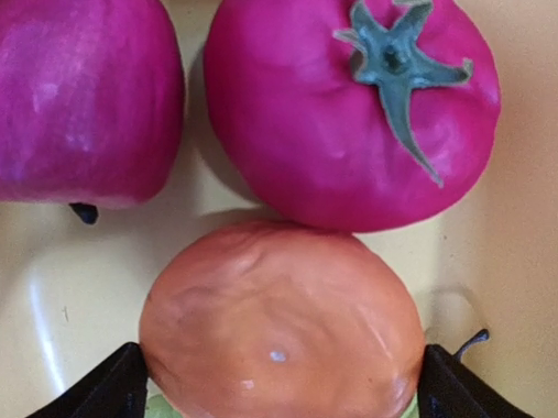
| the rounded magenta toy fruit at 54,81 depth estimate | 0.061 metres |
| the pink toy tomato horizontal side vs hand | right |
| the rounded magenta toy fruit at 54,81 side relative to gripper (left/right) | left |
| TCP correction for the smooth orange toy fruit at 285,326 | right: 0.001 metres and up: 0.022 metres |
| forward reach from the jaw tips to the pink toy tomato | 0.008 metres |
